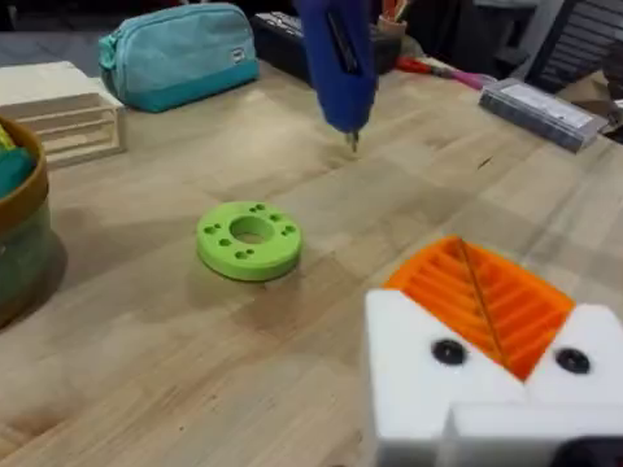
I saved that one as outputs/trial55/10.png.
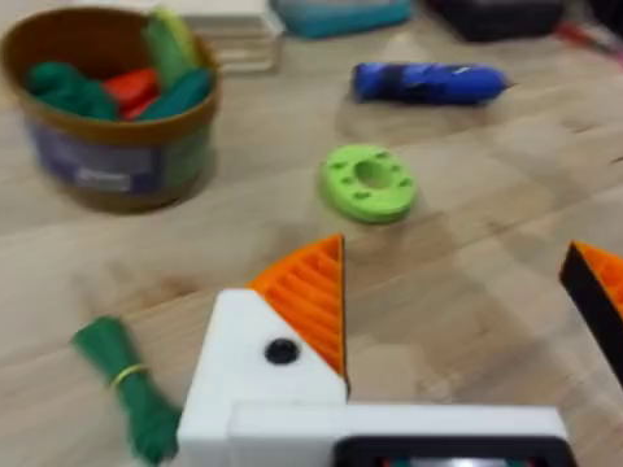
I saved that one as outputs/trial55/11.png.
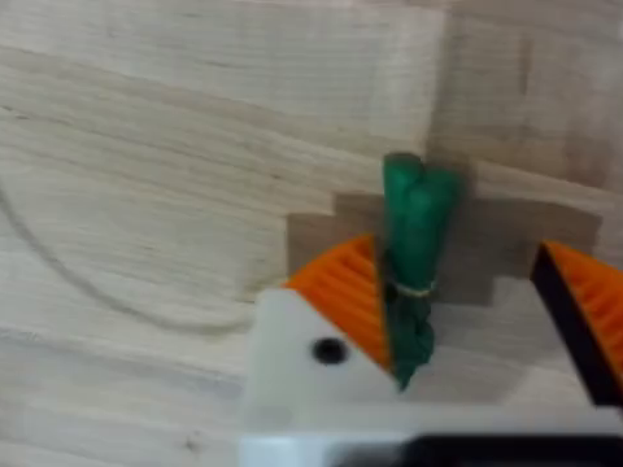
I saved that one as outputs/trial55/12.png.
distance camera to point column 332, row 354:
0.120 metres
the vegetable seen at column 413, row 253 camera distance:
0.189 metres
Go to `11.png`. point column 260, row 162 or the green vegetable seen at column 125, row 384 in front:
the green vegetable seen at column 125, row 384
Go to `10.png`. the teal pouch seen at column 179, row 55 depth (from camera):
0.582 metres
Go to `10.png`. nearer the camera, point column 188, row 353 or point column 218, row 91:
point column 188, row 353
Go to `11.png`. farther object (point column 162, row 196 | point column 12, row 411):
point column 162, row 196
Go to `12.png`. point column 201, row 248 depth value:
0.211 metres
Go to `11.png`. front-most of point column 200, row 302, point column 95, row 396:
point column 95, row 396
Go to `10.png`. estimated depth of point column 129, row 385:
0.301 metres
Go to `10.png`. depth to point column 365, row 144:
0.618 metres
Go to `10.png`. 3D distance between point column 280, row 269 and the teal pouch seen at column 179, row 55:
0.337 metres
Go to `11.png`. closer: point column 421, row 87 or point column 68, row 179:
point column 68, row 179
